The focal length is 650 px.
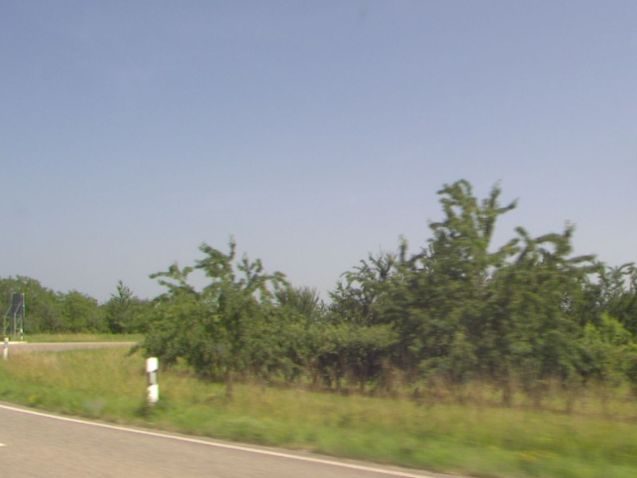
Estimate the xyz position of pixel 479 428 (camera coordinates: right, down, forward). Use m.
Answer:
(2.18, 2.47, 8.47)

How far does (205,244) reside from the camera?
2291 cm

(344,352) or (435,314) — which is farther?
(344,352)

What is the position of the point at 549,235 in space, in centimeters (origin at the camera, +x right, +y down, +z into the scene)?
(555, -12, 1512)

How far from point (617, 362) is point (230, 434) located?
21.0m

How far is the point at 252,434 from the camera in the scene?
887 cm

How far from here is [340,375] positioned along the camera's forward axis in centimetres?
2685

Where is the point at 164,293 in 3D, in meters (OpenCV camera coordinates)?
(-5.00, 1.77, 22.45)

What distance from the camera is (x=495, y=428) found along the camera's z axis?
8.37 meters

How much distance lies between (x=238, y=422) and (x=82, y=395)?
602 cm

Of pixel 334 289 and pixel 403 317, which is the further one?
pixel 334 289

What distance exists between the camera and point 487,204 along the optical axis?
15.7 m

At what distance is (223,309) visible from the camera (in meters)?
22.4

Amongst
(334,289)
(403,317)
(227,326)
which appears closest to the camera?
(403,317)

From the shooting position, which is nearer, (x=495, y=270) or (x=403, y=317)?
(x=495, y=270)

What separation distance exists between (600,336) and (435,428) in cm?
1936

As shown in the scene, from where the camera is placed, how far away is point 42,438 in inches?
367

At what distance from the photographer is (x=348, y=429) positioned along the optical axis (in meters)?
9.91

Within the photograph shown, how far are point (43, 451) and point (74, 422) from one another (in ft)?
9.45

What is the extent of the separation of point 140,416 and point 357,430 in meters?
3.73

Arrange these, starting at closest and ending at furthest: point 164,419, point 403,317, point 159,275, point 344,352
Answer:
point 164,419 < point 403,317 < point 159,275 < point 344,352

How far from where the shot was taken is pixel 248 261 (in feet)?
74.7

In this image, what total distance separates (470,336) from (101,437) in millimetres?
11264
